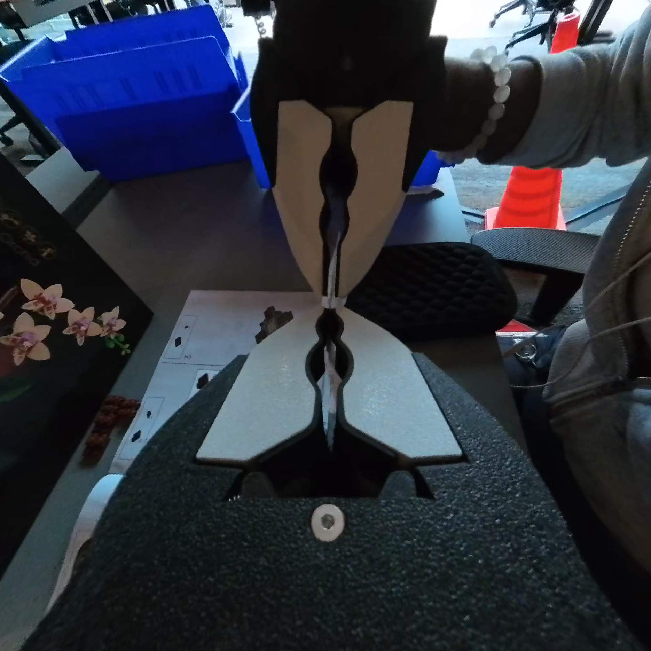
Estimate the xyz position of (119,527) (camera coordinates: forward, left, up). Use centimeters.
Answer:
(5.3, 3.9, -3.8)

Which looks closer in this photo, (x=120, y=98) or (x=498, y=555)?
(x=498, y=555)

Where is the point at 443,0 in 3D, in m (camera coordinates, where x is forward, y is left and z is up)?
(3.659, -1.536, 4.217)

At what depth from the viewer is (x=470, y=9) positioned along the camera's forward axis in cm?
356.3

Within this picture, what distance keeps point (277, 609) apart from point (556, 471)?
32.2cm

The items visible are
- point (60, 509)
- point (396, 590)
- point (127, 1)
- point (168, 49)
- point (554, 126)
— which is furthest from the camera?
point (127, 1)

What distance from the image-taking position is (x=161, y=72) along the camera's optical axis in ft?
1.26

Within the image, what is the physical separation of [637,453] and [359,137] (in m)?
0.23

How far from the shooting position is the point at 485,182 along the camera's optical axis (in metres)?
1.60

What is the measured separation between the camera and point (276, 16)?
0.430ft

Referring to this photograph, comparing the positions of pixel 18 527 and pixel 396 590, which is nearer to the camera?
pixel 396 590

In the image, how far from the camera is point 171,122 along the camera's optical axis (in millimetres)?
432

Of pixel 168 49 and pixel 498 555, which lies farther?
pixel 168 49

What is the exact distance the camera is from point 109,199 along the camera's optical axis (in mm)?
461

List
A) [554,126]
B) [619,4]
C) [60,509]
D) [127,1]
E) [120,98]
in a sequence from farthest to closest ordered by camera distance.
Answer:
[619,4]
[127,1]
[120,98]
[554,126]
[60,509]

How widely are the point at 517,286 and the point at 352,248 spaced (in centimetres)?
132.9

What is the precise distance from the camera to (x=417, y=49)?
124 millimetres

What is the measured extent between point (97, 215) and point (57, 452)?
0.37 metres

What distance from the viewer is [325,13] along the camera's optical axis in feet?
0.42

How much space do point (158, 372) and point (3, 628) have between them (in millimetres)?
182

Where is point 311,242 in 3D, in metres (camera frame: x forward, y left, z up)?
(0.128, 0.006, 0.038)

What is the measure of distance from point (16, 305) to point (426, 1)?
0.29 metres

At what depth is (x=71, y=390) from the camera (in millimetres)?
231
